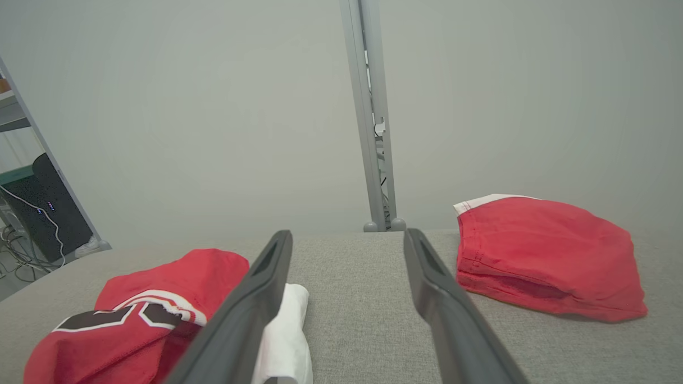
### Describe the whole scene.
Two dark gripper fingers reach over a grey, fabric-like surface, with crumpled red cloth items lying to the left and right and a white cloth partly behind the left finger. Pale panels joined by a metal post stand behind the surface. Some cables and a dark object can be seen at the far left.

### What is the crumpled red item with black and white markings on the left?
A piece of clothing, perhaps a jersey

### What's the depth to the garment located at (142, 314) (centimetres)?
19.0 centimetres

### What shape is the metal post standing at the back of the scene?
It is a long, narrow, straight upright bar.

### Please determine how far apart the garment located at (142, 314) and the surface at (198, 39) are. [centimetres]
64.8 centimetres

